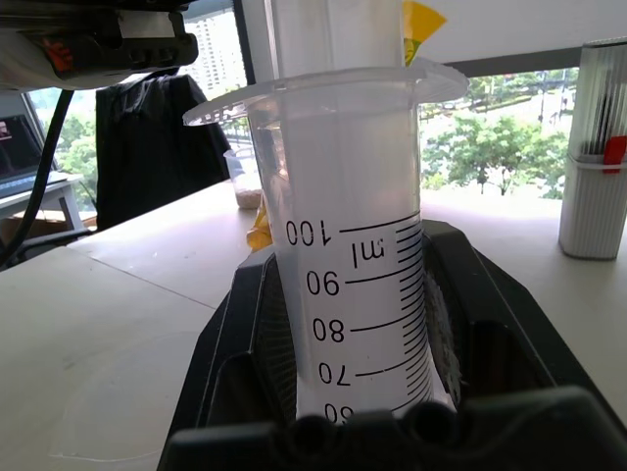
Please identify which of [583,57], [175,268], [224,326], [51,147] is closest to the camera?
[224,326]

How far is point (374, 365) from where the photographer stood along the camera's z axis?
0.274ft

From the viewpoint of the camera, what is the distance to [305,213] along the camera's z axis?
0.08 metres

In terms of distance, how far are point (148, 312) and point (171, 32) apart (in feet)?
1.13

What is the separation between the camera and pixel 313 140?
73 millimetres

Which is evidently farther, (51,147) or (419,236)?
(51,147)

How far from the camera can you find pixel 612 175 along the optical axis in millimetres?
340

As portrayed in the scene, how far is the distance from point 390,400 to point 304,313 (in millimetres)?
29

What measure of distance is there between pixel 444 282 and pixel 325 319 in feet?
0.08

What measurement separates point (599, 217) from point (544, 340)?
1.230 ft

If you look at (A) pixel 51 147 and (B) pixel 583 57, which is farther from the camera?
(B) pixel 583 57

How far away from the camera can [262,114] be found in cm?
7.7

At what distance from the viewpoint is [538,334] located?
6.2cm

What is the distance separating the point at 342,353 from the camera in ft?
0.27

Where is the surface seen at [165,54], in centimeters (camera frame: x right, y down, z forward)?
(-5.1, -6.4, 13.7)

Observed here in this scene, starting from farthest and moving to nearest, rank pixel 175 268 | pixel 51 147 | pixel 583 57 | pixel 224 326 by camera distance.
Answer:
pixel 175 268 → pixel 583 57 → pixel 51 147 → pixel 224 326

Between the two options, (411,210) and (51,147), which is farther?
(51,147)

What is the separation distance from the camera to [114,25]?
0.405 ft

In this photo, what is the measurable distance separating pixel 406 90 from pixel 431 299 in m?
0.04

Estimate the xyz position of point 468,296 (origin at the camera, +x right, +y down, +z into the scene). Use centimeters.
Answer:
(2.7, 1.0, 6.5)

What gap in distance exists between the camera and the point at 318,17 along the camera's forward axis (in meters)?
0.07

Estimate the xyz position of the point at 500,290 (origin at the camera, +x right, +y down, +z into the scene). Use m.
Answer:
(0.033, 0.010, 0.066)

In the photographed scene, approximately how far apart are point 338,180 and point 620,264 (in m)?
0.41
